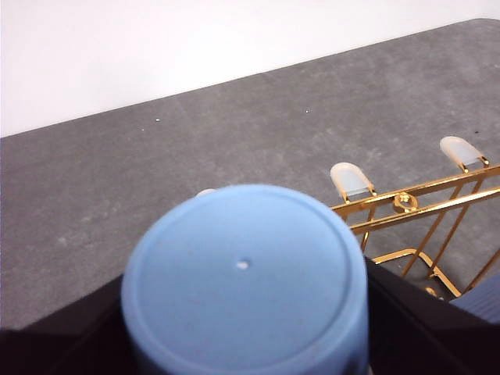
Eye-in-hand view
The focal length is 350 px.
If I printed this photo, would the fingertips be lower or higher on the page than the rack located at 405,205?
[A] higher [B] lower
B
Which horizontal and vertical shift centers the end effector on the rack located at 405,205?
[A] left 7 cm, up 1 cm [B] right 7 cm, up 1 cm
B
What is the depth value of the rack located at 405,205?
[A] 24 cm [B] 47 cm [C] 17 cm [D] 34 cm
C
